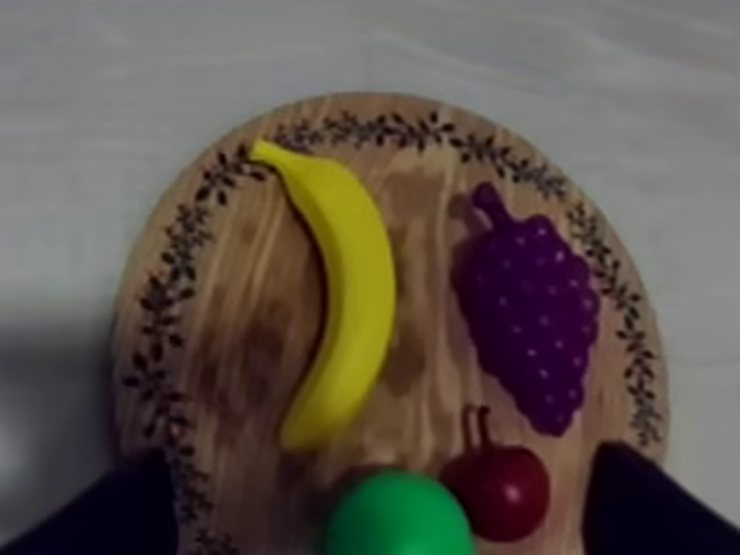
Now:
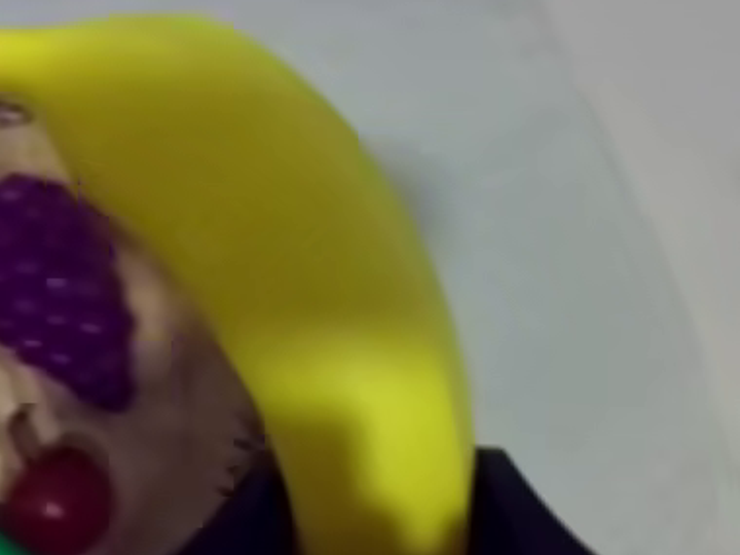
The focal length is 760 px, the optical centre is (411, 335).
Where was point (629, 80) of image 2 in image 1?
out of view
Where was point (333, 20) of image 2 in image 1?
[714, 206]
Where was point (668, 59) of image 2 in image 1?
out of view
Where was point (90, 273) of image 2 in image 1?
[595, 316]
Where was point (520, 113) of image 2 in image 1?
out of view
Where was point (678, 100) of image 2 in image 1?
out of view
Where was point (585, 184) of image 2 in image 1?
out of view
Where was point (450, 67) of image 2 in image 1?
out of view
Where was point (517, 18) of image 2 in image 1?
out of view
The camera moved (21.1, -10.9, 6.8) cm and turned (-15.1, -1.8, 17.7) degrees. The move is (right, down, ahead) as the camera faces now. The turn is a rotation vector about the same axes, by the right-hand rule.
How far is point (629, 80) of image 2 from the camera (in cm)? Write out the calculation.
Match in image 1: out of view, so can't triangulate
Depth by eye: about 40.7 cm
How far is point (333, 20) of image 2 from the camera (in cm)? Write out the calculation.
Match in image 1: (714, 206)
Lens distortion: too large to triangulate
Depth by eye: about 37.3 cm
